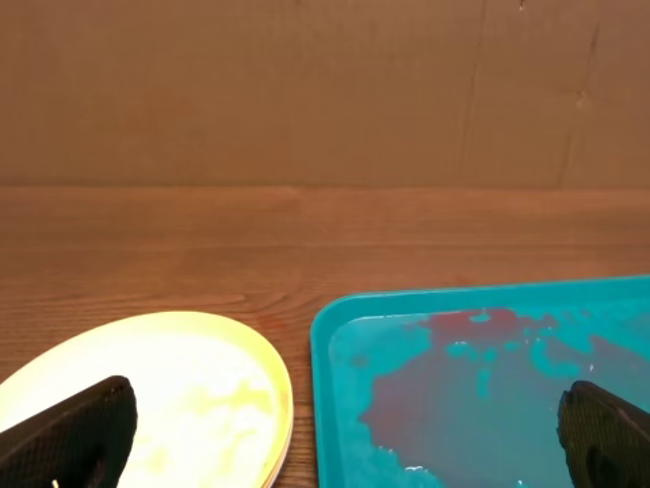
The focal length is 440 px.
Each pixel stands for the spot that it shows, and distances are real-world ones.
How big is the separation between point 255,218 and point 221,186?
0.392 feet

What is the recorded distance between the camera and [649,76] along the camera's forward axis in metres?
0.54

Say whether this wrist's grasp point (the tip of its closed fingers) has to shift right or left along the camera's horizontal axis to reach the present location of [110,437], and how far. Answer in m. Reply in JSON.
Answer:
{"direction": "left", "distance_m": 0.046}

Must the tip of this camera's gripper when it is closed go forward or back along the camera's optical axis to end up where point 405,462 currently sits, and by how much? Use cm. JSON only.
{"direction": "forward", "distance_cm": 15.9}

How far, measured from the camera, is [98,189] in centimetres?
62.4

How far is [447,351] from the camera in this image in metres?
0.33

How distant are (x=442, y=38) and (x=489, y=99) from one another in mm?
100

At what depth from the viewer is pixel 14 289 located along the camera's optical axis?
1.377ft

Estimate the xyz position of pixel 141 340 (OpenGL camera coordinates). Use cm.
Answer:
(-13.2, -7.0, -32.5)

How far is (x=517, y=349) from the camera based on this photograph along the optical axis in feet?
1.09

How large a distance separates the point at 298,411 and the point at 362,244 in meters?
0.23

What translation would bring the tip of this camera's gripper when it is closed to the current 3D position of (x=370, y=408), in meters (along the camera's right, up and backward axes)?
(0.026, -0.075, -0.194)

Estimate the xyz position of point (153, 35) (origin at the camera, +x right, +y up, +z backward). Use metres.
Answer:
(-0.208, 0.253, -0.546)

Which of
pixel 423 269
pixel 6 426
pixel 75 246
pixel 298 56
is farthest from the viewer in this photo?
pixel 298 56

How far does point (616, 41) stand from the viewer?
1.705ft

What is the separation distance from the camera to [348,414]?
28.6 centimetres

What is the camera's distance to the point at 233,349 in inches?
12.52

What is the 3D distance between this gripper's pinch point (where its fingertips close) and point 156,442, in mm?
223

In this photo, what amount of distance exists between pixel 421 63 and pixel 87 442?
558mm

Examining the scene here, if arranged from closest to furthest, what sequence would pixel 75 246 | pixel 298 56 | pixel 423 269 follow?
1. pixel 423 269
2. pixel 75 246
3. pixel 298 56

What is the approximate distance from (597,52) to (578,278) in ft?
1.02

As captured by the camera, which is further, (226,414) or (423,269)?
(423,269)

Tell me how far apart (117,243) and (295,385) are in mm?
293

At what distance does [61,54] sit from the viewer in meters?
0.56

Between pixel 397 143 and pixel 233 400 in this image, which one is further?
pixel 397 143

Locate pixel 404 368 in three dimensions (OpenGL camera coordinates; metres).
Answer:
(0.058, -0.091, -0.319)

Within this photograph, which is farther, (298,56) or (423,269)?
(298,56)
